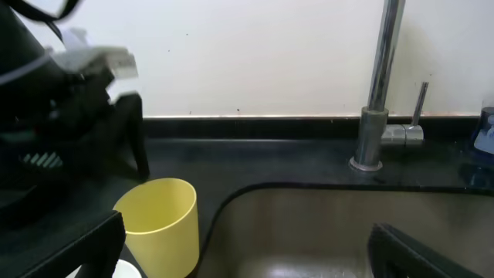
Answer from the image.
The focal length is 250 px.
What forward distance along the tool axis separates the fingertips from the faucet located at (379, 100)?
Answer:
27.2 cm.
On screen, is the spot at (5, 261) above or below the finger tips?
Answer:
Below.
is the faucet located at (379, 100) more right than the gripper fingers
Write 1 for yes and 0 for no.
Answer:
1
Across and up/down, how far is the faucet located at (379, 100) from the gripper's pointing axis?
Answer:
Right 18.2 cm / down 4.1 cm.
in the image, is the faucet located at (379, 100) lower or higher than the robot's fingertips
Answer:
Higher.
